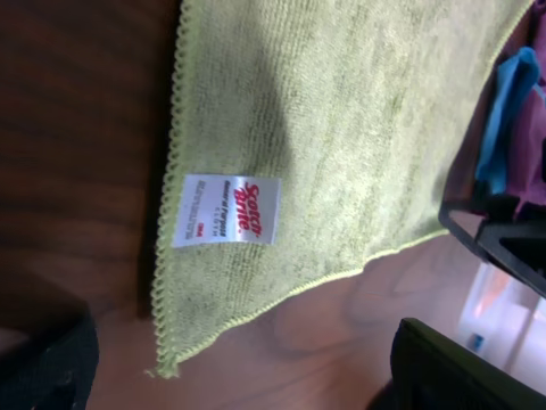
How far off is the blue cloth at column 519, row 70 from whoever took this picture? Around 39.2 cm.
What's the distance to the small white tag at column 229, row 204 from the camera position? Around 11.4 cm.
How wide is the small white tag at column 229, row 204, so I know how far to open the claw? Around 2.0 cm.
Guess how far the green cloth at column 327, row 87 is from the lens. Around 13.9 cm.
